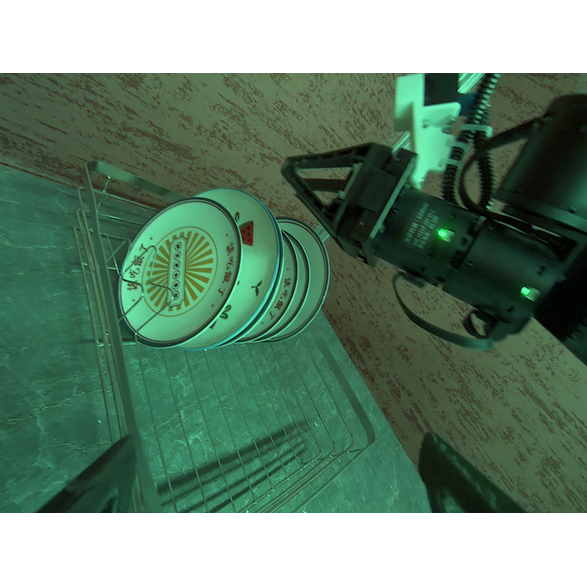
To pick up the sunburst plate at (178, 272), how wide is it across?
It's about 17.6 cm across.

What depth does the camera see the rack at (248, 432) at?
Depth: 39.5 cm.

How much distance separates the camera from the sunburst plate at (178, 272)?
About 35.5 cm from the camera.

